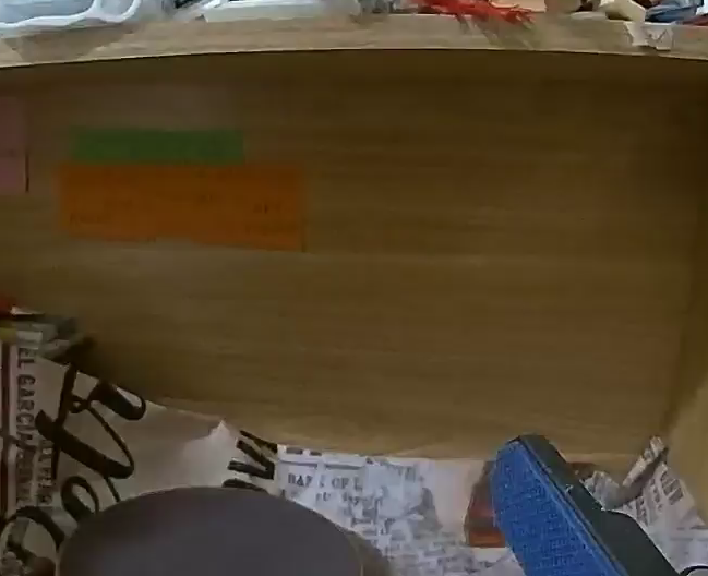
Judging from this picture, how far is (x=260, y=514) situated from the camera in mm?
476

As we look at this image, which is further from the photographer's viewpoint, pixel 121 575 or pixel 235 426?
pixel 235 426

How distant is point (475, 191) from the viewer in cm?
49.7

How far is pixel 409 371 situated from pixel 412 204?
0.13m

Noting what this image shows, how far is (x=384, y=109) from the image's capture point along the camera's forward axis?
48.6 cm

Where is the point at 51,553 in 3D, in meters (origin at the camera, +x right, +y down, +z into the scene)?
(-0.200, 0.188, 0.406)

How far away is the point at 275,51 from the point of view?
10.90 inches

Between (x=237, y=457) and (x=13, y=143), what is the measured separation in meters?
0.32

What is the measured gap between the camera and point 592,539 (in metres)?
0.09

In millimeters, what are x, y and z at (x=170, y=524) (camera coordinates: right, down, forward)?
(-126, 173, 454)

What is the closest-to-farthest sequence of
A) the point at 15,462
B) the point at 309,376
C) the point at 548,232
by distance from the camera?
the point at 15,462 → the point at 548,232 → the point at 309,376

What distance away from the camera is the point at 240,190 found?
1.669 feet

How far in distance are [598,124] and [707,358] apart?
0.624ft

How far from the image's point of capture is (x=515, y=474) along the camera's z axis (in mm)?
109

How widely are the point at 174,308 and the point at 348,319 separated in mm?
142

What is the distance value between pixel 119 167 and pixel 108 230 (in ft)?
0.18

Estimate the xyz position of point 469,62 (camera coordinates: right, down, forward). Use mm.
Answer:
(60, -109, 318)

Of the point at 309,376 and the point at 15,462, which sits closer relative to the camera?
the point at 15,462

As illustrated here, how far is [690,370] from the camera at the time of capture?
19.01 inches

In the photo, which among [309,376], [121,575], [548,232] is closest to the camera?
[121,575]

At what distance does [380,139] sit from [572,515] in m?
0.43

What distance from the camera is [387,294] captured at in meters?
0.52

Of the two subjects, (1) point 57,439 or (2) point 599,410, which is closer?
(1) point 57,439
